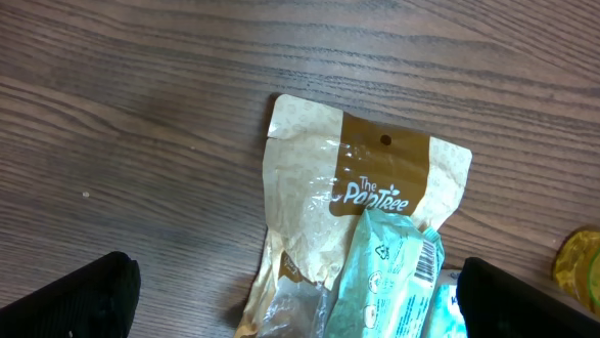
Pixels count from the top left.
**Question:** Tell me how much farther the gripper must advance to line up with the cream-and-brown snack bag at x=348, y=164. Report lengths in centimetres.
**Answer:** 10.7

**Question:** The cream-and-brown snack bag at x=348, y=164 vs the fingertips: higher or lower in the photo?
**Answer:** Higher

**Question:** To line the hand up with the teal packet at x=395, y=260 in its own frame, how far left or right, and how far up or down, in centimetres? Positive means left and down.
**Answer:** -6.1, 7.4

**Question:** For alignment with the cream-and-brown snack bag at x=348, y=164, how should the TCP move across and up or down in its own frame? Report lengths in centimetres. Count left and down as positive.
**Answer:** -3.2, 2.1

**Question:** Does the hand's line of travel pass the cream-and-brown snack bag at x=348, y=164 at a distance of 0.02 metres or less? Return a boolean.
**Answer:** False

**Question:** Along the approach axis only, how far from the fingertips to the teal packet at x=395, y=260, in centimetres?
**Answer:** 8.2

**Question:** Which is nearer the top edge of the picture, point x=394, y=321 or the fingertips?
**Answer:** The fingertips

